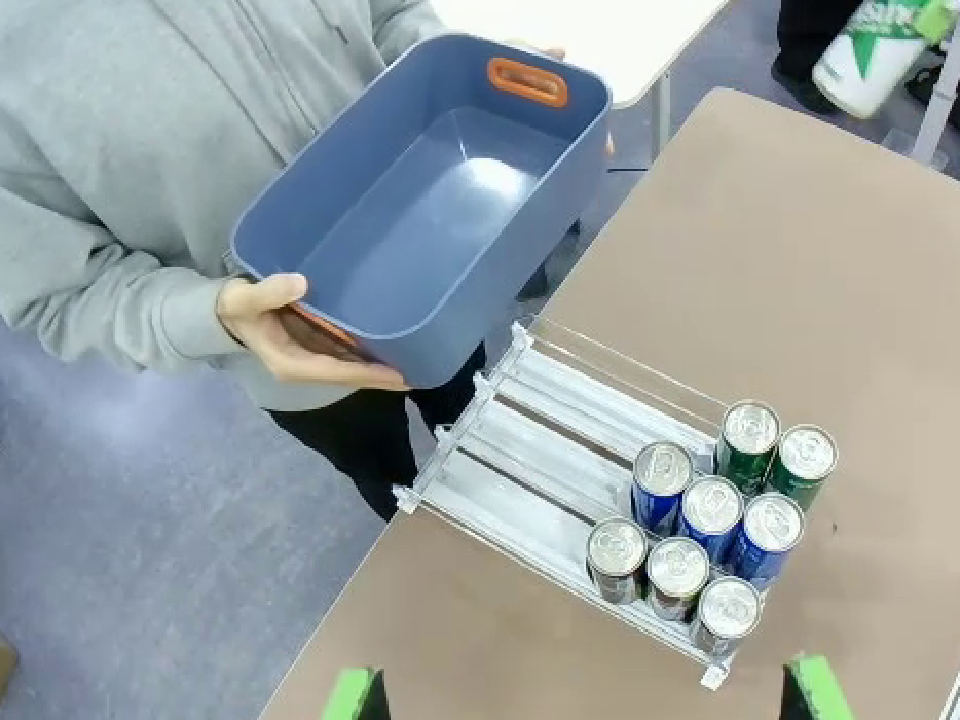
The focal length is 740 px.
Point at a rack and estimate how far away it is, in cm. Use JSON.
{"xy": [531, 470], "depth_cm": 77.6}
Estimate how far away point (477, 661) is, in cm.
70.1
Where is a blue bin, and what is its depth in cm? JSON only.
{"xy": [426, 204], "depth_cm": 63.6}
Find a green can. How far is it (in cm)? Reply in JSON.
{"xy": [804, 461], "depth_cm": 61.5}
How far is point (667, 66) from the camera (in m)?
1.06
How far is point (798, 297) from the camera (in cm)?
85.1
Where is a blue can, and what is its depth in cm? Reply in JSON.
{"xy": [773, 517], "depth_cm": 59.6}
